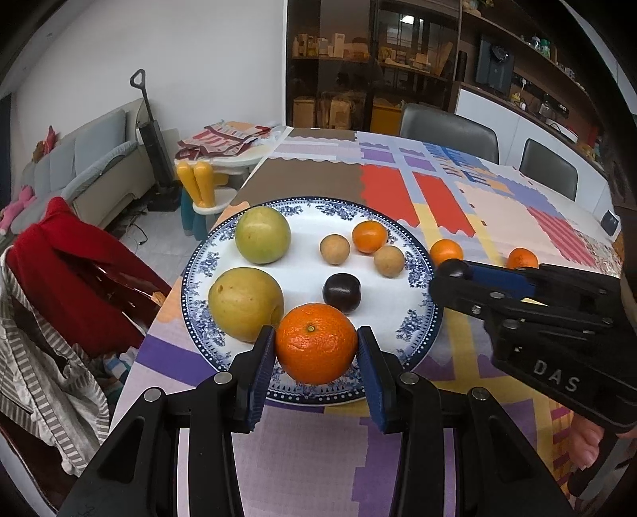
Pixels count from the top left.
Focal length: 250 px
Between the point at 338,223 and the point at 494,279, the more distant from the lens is the point at 338,223.
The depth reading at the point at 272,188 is 31.7 centimeters.
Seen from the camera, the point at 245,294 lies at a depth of 13.5 centimeters.
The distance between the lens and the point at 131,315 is 30.7 centimeters.
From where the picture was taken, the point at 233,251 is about 21.4 centimeters away.
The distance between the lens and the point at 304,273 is 20.6 centimeters.
